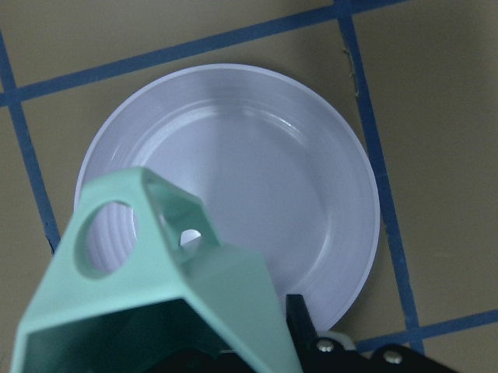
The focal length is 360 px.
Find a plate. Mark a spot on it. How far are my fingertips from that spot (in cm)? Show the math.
Where the fingertips would meet: pixel (279, 317), depth ≈ 16.0 cm
Plate: pixel (243, 136), depth ≈ 25.0 cm
Forward = object depth − fingertip depth = 25.0 − 16.0 = 9.0 cm
Right of the fingertips ≈ -1.8 cm
Down from the fingertips ≈ -9.3 cm
Total distance = √(forward² + right² + down²) = √(9.0² + (-1.8)² + (-9.3)²) = 13.1 cm
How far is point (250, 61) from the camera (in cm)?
25.0
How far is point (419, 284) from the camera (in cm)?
26.4
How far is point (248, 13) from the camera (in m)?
0.248
